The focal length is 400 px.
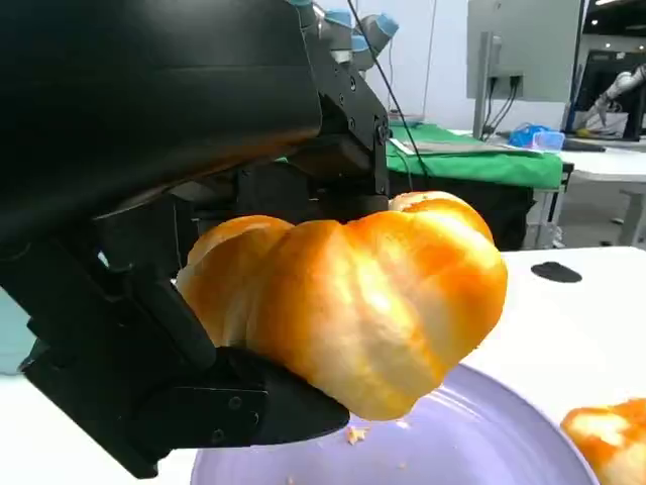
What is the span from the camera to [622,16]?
12.374 ft

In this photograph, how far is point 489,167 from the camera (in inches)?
31.14

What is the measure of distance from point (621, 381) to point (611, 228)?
2630 millimetres

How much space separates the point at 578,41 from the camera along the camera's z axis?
3.444 feet

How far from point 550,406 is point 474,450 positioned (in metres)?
0.082

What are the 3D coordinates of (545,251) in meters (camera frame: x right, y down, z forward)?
(0.312, 0.010, 0.568)

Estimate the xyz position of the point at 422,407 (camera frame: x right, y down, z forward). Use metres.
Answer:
(0.062, 0.107, 0.259)

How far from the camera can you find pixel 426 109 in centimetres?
203.9

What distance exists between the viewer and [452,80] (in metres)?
2.016

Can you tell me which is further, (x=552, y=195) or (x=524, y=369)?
(x=552, y=195)

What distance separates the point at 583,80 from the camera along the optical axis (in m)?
2.253

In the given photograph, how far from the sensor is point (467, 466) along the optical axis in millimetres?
222

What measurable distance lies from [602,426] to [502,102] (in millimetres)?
1358

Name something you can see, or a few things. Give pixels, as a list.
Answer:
- bread (352, 304)

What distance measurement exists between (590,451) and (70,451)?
11.61 inches

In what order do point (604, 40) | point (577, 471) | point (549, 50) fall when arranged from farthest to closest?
point (604, 40), point (549, 50), point (577, 471)

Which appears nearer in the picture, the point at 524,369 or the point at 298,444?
the point at 298,444

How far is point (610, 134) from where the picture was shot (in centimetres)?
205.1
